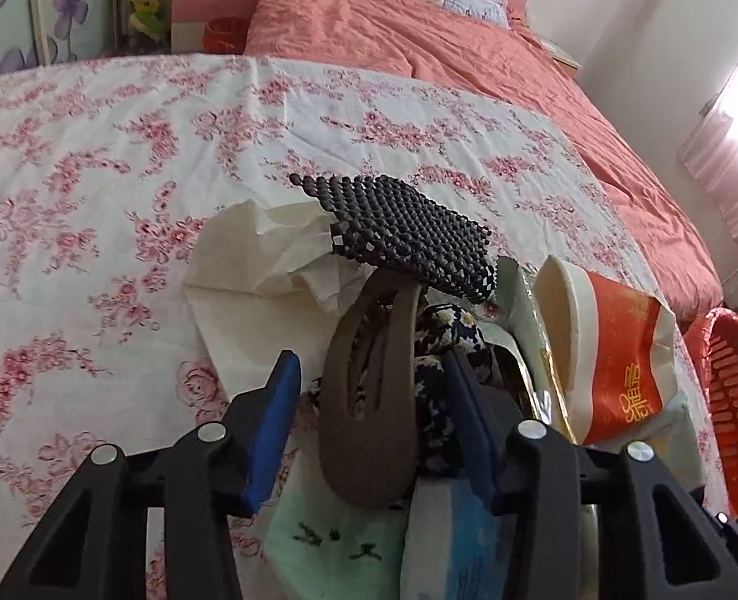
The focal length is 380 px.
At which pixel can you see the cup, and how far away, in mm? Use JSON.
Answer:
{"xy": [609, 356], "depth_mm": 142}

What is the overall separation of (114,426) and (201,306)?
0.214ft

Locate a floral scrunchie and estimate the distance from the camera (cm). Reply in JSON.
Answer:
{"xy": [433, 384], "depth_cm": 11.0}

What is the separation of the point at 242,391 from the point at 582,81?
133.76 inches

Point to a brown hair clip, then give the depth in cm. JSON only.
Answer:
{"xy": [372, 405], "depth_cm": 10.9}

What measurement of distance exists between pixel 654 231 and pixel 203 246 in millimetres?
1101

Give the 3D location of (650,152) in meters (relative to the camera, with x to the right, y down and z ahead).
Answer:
(2.071, -1.026, 2.055)

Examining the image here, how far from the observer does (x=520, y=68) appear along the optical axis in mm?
1254

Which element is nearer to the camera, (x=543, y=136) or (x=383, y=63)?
(x=543, y=136)

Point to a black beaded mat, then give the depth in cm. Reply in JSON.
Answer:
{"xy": [406, 233], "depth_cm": 14.7}

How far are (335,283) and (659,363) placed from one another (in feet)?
0.541

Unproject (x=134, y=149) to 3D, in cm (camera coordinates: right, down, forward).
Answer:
(-14.8, -9.0, 19.0)

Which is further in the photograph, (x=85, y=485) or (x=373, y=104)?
(x=373, y=104)

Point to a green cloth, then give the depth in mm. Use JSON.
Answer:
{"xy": [338, 552], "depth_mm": 102}

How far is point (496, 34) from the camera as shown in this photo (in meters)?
1.458

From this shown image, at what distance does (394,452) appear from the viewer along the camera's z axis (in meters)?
0.097

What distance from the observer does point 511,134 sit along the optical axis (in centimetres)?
31.7

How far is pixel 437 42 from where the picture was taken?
1168 millimetres

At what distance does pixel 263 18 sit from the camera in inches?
38.57

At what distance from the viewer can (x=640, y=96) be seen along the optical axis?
6.565ft

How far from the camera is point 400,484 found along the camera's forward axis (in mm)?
93

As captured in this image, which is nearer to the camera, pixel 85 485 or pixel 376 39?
pixel 85 485
